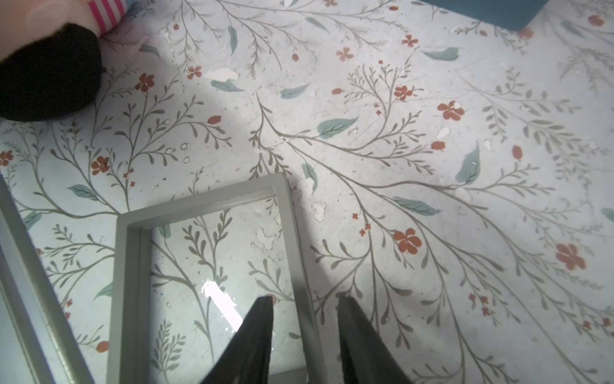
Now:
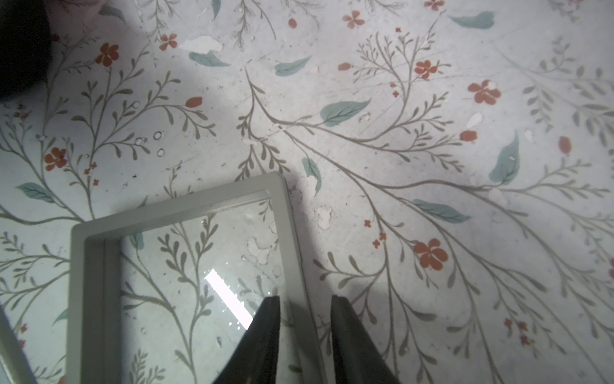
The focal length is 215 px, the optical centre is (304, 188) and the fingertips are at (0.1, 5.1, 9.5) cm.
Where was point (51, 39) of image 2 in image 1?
[101, 71]
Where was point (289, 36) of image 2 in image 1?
[292, 67]
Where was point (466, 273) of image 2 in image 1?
[437, 256]
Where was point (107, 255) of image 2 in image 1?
[142, 241]
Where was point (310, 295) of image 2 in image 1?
[307, 275]
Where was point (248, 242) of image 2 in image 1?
[256, 232]
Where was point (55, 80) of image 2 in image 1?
[102, 103]
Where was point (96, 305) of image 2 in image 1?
[133, 280]
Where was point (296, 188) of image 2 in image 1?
[297, 188]
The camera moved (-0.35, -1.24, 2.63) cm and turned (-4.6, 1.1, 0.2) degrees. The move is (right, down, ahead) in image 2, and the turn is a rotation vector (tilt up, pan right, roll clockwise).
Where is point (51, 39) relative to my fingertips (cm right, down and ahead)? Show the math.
Same point in image 1: (101, 71)
Lens distortion: small
Without the rotation = (101, 71) rotated by (4.6, -1.1, -0.2) degrees = (82, 46)
Shift in x = 82 − 51 = 31 px
Pixels from centre = 82 − 304 = -222 px
Depth = (focal length × move right − pixels from centre × move ahead) / shift = (215 × (-0.35) − (-222) × 2.63) / 31 = (-75.25 − (-583.86)) / 31 = 508.61 / 31 = 16.4 cm
Right of the camera ≈ -19.4 cm
Down from the camera ≈ -10.6 cm
Offset = (right, down, depth) − fingertips = (-19.4, -10.6, 16.4) − (0.1, 5.1, 9.5) = (-19.5, -15.7, 6.9) cm
Is that point where the fingertips would close? no
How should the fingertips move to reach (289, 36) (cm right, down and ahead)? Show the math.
Same point in image 1: (292, 67)
Lens distortion: small
Without the rotation = (292, 67) rotated by (4.6, -1.1, -0.2) degrees = (287, 43)
Shift in y = 43 − 36 = 7 px, too small to triangulate
Depth by eye ≈ 15.0 cm
Right of the camera ≈ -1.0 cm
Down from the camera ≈ -9.9 cm
Offset = (right, down, depth) − fingertips = (-1.0, -9.9, 15.0) − (0.1, 5.1, 9.5) = (-1.1, -15.0, 5.5) cm
Is that point where the fingertips would close? no
